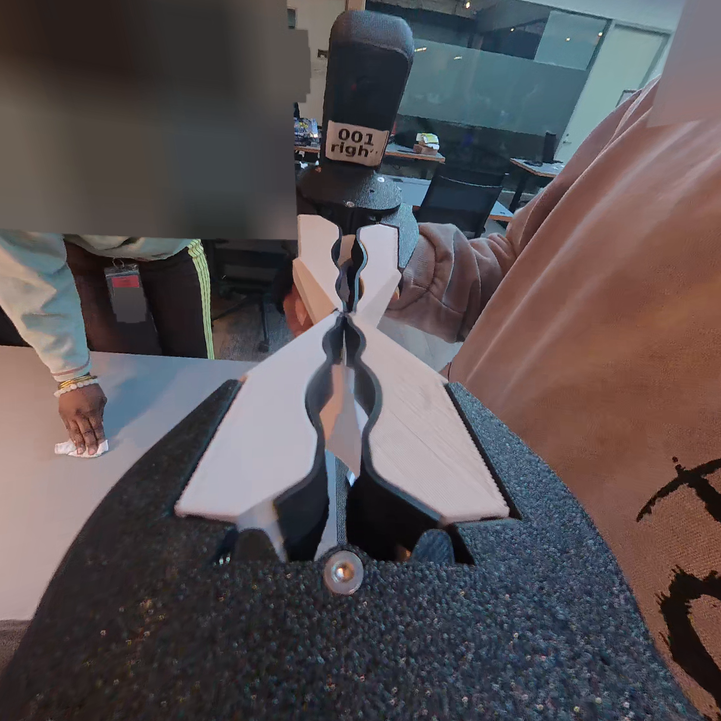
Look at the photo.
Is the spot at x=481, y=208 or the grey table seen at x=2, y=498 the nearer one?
the grey table seen at x=2, y=498
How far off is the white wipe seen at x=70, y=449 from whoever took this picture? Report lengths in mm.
670mm
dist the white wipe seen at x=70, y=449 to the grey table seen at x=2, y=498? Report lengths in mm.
115mm
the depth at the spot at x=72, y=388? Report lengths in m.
0.627m
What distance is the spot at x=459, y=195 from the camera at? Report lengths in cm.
205.3cm
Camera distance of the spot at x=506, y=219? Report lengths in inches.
92.5in
